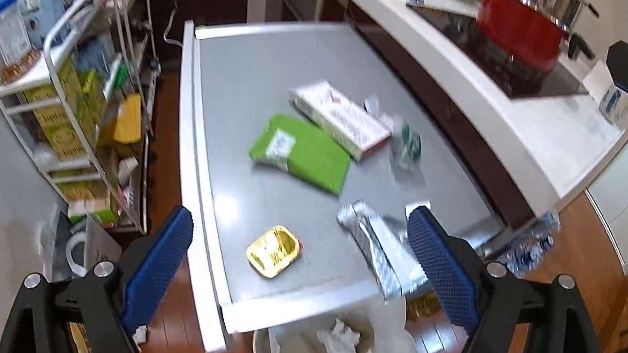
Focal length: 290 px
**Question:** Tell me the distance between the white box at 357,131 and the green pouch at 295,145. Answer in cm. Just the number.
**Answer:** 8.6

**Question:** At what distance from the camera does the white box at 357,131 appear (cm)? Just the number.
**Answer:** 36.6

**Question:** Please work out how wide the green pouch is. Answer in cm. Just the number.
**Answer:** 11.2

